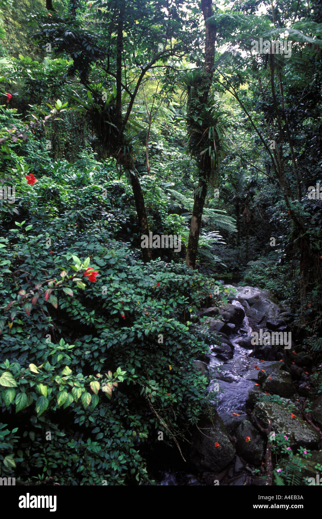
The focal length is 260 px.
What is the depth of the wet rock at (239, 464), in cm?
365.8
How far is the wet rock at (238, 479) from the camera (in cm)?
347.9
